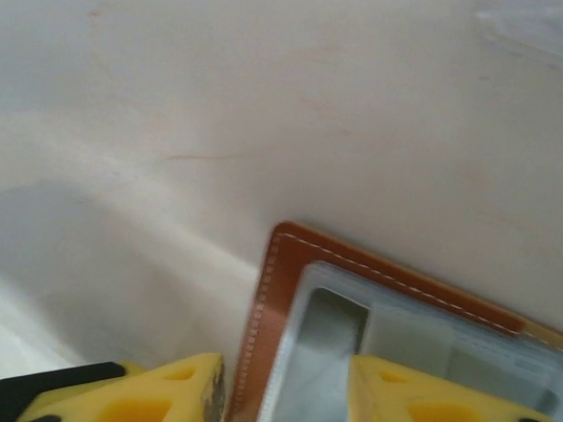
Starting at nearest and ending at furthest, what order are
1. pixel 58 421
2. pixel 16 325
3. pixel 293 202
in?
1. pixel 58 421
2. pixel 293 202
3. pixel 16 325

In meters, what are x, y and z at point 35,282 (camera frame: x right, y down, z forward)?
(-0.104, 0.030, 0.172)

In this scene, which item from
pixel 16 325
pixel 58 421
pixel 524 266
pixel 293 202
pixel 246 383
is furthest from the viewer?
pixel 16 325

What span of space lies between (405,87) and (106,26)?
3.30 inches

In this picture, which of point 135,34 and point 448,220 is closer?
point 448,220

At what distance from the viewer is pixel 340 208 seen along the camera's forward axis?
3.87 inches

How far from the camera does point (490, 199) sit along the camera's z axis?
0.083 meters

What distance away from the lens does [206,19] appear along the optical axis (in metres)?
0.100

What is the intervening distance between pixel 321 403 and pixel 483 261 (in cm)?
5.9

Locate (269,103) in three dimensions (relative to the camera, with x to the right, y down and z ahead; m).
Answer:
(-0.003, -0.026, 0.099)

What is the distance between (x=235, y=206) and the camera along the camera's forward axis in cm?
11.2

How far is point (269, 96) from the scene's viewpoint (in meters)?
0.099

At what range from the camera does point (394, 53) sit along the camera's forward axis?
8.3 centimetres

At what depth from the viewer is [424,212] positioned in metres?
0.089

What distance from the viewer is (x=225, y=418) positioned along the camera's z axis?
5.35 inches

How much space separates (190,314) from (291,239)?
0.165 feet

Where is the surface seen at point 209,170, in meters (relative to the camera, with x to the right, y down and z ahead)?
(-0.020, -0.011, 0.113)

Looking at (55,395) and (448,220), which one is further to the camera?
(55,395)

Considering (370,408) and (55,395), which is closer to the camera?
(370,408)

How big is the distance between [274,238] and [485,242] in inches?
1.96

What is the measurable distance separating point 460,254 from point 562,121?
0.104 ft

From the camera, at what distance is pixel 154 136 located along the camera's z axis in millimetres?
118

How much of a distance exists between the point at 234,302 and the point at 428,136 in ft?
0.236
